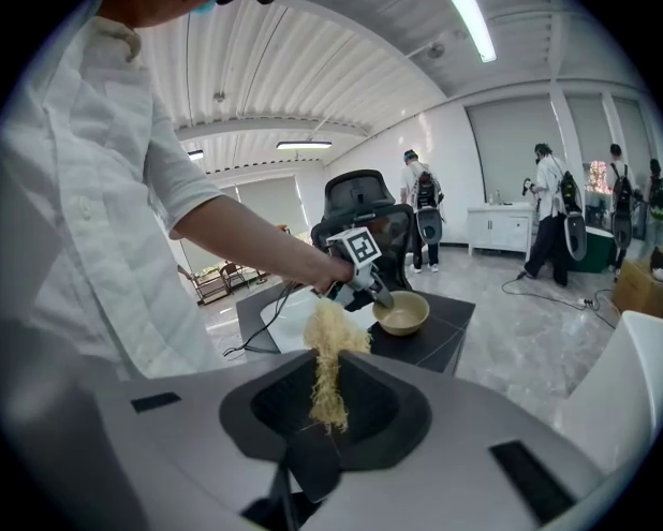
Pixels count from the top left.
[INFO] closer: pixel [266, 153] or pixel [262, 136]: Pixel [262, 136].
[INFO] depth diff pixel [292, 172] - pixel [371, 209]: 3.50 m.
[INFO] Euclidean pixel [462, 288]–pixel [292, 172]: 4.70 m.
